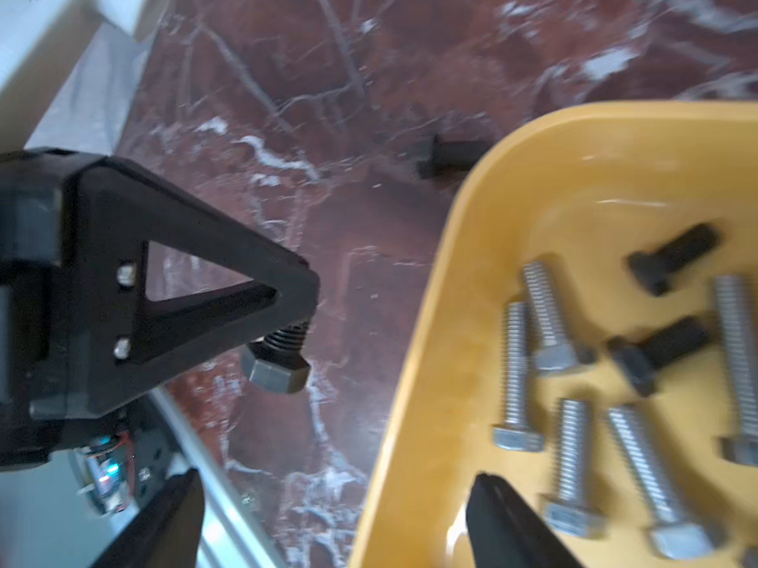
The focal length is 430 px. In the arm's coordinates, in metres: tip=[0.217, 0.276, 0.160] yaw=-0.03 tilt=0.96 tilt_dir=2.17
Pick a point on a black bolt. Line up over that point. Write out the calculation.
Black bolt: pixel (652, 268)
Spot straight below the gripper: (524, 431)
Offset right in the image ≈ 0.055 m
Offset up in the image ≈ 0.063 m
Image right, in the arm's axes = (cos(yaw), sin(yaw)) = (cos(-0.03), sin(-0.03)) = (1.000, -0.030)
Image up, in the arm's axes = (-sin(yaw), cos(yaw)) = (0.030, 1.000)
Move = offset right * image right + offset up * image up = 0.055 * (1.000, -0.030) + 0.063 * (0.030, 1.000) = (0.057, 0.061) m
Goal = tip + move = (0.217, 0.276) + (0.057, 0.061) = (0.274, 0.337) m
Distance to move = sqrt(0.057^2 + 0.061^2) = 0.083 m
Already lined up (within 0.02 m)? 0.083 >= 0.02, so no
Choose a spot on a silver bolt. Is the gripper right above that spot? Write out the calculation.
Silver bolt: pixel (682, 535)
Spot straight below the gripper: (524, 431)
Offset right in the image ≈ 0.052 m
Offset up in the image ≈ -0.027 m
Image right, in the arm's axes = (cos(yaw), sin(yaw)) = (cos(-0.03), sin(-0.03)) = (1.000, -0.030)
Image up, in the arm's axes = (-sin(yaw), cos(yaw)) = (0.030, 1.000)
Move = offset right * image right + offset up * image up = 0.052 * (1.000, -0.030) + (-0.027) * (0.030, 1.000) = (0.051, -0.029) m
Goal = tip + move = (0.217, 0.276) + (0.051, -0.029) = (0.268, 0.247) m
Distance to move = sqrt(0.051^2 + (-0.029)^2) = 0.059 m
Lined up (within 0.02 m)? 0.059 >= 0.02, so no
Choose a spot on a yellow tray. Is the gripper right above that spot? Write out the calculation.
Yellow tray: pixel (605, 177)
Spot straight below the gripper: (524, 431)
Offset right in the image ≈ 0.044 m
Offset up in the image ≈ 0.104 m
Image right, in the arm's axes = (cos(yaw), sin(yaw)) = (cos(-0.03), sin(-0.03)) = (1.000, -0.030)
Image up, in the arm's axes = (-sin(yaw), cos(yaw)) = (0.030, 1.000)
Move = offset right * image right + offset up * image up = 0.044 * (1.000, -0.030) + 0.104 * (0.030, 1.000) = (0.047, 0.103) m
Goal = tip + move = (0.217, 0.276) + (0.047, 0.103) = (0.264, 0.379) m
Distance to move = sqrt(0.047^2 + 0.103^2) = 0.113 m
Lined up (within 0.02 m)? 0.113 >= 0.02, so no
